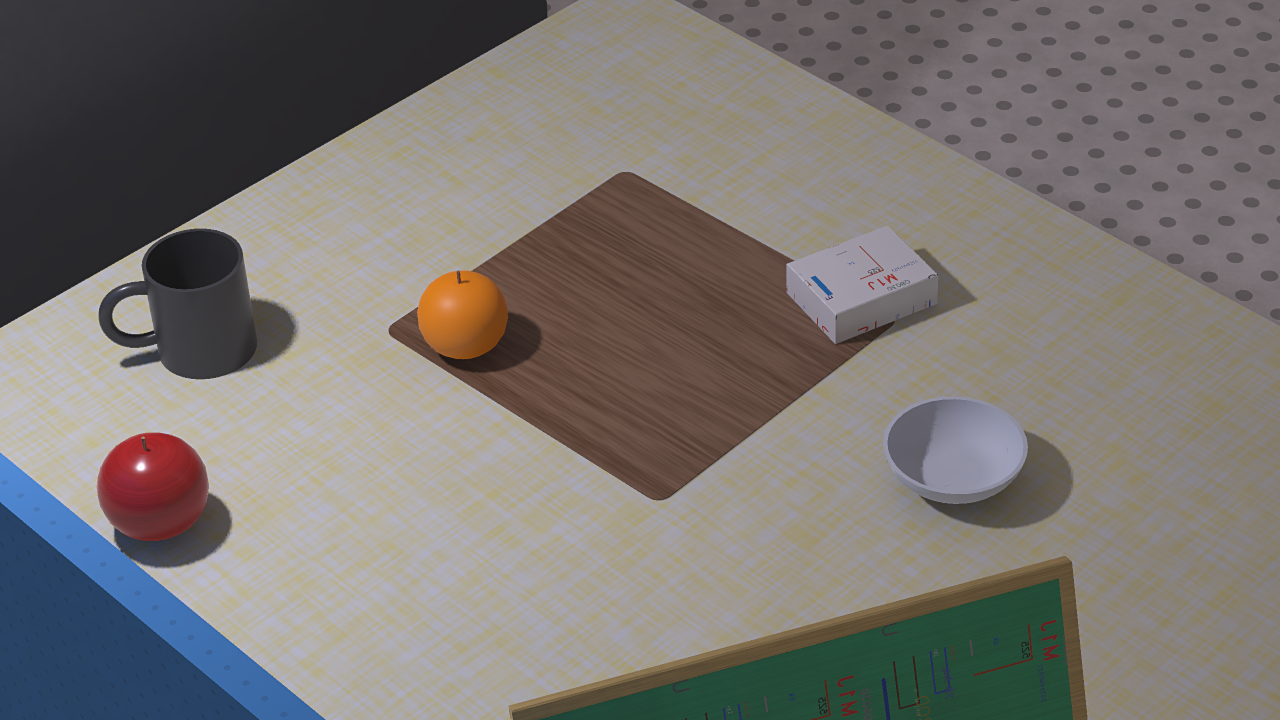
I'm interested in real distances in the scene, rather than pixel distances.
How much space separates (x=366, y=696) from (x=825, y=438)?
0.378 meters

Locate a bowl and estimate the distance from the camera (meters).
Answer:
(955, 449), 1.917 meters

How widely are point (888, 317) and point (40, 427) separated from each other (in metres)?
0.608

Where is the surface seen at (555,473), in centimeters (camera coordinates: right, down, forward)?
(-5.8, 7.8, 191.9)

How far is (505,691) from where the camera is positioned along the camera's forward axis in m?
1.769

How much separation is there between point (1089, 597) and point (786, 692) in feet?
1.147

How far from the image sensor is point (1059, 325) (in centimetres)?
201.7

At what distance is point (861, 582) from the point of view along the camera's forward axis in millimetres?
1830

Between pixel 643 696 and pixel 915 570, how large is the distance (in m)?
0.374

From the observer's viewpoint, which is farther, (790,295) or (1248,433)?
(790,295)

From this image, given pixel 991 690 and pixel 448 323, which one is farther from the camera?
pixel 448 323

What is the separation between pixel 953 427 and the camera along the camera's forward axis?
1.923 metres

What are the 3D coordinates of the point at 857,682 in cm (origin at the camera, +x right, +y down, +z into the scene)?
(12.0, 17.8, 154.6)

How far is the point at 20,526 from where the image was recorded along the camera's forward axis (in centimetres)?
132.0

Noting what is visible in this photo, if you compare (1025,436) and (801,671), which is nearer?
(801,671)

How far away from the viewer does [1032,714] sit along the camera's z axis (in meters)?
1.585

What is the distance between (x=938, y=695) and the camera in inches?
61.56

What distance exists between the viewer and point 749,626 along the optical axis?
5.918 feet

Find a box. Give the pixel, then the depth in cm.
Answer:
(862,284), 201.3 cm
